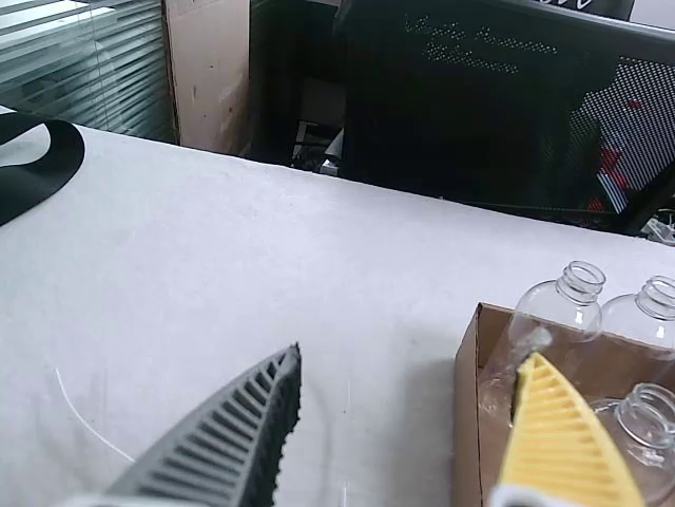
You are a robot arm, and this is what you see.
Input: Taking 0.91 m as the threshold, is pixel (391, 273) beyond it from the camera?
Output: no
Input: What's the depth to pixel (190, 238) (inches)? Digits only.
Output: 18.4
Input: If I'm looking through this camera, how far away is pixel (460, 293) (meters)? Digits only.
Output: 0.446
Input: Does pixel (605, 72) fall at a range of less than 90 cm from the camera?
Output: yes
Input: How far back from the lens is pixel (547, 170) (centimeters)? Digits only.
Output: 69.8
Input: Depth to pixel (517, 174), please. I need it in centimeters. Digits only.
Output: 70.7
